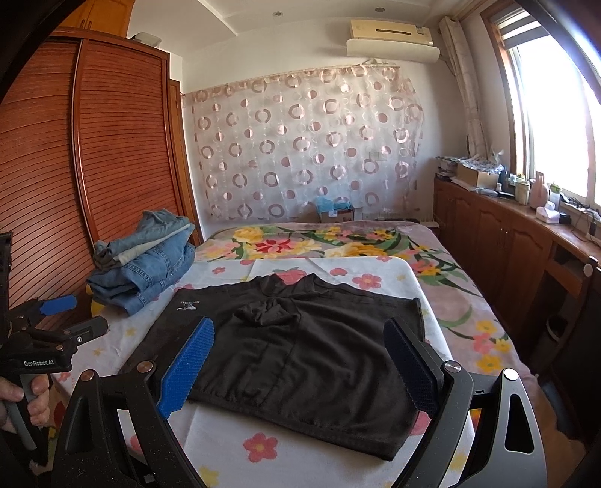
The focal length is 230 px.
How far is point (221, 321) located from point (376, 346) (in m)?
0.231

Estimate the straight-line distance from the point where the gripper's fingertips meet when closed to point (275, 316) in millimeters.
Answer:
224

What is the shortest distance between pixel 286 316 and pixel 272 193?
193.0 cm

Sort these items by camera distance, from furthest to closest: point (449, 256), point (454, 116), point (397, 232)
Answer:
point (454, 116)
point (397, 232)
point (449, 256)

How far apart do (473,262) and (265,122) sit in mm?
2057

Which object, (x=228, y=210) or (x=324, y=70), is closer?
(x=324, y=70)

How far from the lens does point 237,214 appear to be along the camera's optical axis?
2271mm

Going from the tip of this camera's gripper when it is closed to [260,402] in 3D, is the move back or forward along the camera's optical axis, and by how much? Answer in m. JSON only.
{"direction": "forward", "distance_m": 0.084}

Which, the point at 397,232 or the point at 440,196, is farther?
the point at 440,196

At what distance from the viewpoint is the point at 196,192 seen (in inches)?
88.48

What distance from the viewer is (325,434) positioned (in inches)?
6.90

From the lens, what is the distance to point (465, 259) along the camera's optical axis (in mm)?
1425

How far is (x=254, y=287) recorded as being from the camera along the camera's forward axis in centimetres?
43.1

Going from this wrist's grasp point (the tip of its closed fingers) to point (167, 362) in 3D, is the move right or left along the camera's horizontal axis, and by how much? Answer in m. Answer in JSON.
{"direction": "left", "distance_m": 0.051}

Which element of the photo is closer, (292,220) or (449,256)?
(449,256)

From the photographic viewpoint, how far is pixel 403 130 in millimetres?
1696

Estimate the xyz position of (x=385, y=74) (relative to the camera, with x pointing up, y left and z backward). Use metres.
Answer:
(1.603, -0.754, -1.494)

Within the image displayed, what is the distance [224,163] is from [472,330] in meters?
2.280

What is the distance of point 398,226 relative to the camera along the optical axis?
1.388 meters

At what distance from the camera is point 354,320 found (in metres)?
0.316

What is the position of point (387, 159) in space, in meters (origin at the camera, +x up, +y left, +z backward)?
(0.849, -0.765, -1.837)

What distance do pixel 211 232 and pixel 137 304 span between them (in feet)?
7.137

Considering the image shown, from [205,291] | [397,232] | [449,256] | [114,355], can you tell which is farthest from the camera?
[397,232]

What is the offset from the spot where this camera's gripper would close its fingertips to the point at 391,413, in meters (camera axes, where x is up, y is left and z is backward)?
(-0.123, -0.092, -0.056)

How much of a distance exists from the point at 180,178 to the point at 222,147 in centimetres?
88.8

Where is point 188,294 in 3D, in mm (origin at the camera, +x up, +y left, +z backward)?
(-77, 225, -429)

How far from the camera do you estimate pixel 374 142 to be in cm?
179.1
